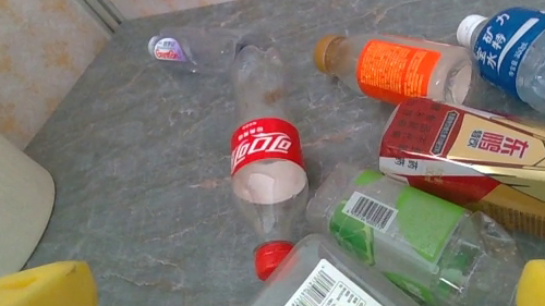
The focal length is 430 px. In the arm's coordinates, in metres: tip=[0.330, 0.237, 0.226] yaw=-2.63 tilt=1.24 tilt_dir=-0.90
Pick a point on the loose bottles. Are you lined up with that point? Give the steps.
Loose bottles: pixel (403, 71)
Spot straight below the gripper: below the image
Offset right in the image ≈ 0.019 m
Offset up in the image ≈ 0.218 m
Image right, in the arm's axes = (cos(yaw), sin(yaw)) = (cos(-2.63), sin(-2.63)) = (-0.872, -0.490)
Image up, in the arm's axes = (-sin(yaw), cos(yaw)) = (0.490, -0.872)
Move = offset right × image right + offset up × image up = 0.019 × (-0.872, -0.490) + 0.218 × (0.490, -0.872) = (0.090, -0.199) m
Target = tip + move = (0.330, 0.237) + (0.090, -0.199) = (0.420, 0.038) m
Length of the move = √(0.090² + (-0.199)²) = 0.218 m
Lined up (within 0.02 m)? 0.218 ≥ 0.02, so no
